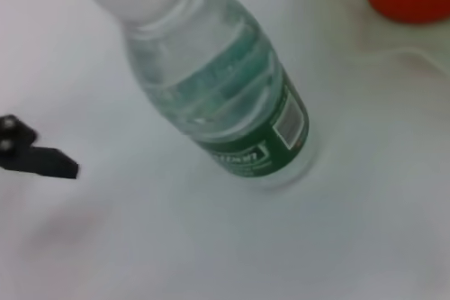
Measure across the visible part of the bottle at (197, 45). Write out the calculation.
Actual span ≈ 5.4 cm
Edge pixels: (140, 84), (247, 12)
Apparent span = √((247 − 140)² + (84 − 12)²) = 129 px
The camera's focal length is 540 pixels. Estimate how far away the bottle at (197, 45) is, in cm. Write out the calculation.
Depth = focal length × actual span / apparent span = 540 × 5.4 / 129 = 22.6 cm
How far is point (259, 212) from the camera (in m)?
0.32
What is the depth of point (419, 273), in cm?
28.1
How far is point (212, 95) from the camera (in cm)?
22.4
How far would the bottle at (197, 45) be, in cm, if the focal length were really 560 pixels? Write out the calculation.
Depth = focal length × actual span / apparent span = 560 × 5.4 / 129 = 23.4 cm
